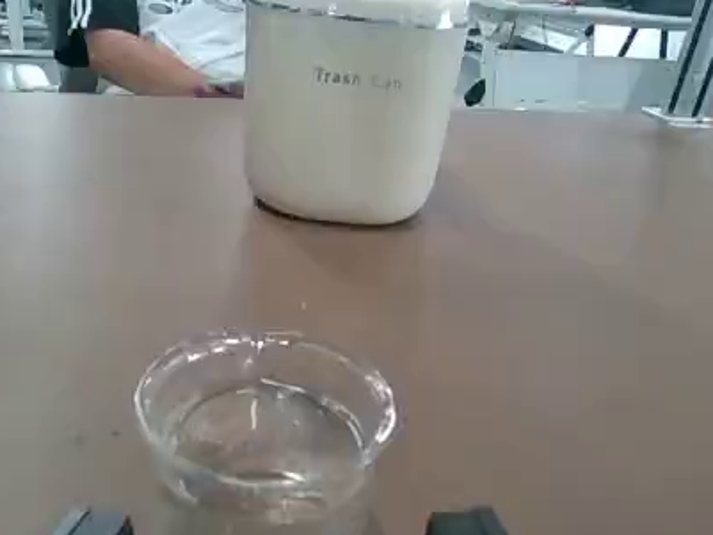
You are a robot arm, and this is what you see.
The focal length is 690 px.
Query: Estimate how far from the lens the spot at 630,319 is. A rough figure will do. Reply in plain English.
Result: Looks like 369 millimeters.
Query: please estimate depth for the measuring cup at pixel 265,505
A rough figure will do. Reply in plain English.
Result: Somewhere near 143 millimeters.
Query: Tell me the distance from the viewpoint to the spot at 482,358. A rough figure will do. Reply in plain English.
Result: Somewhere near 316 millimeters.
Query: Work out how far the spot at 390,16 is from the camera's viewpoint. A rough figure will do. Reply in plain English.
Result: Looks like 369 millimeters.
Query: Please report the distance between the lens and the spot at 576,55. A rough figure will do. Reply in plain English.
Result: 2579 millimeters or so.
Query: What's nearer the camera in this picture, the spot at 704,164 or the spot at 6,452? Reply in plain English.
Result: The spot at 6,452, by the look of it.
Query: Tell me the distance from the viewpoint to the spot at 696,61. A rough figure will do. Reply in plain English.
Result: Roughly 830 millimeters.
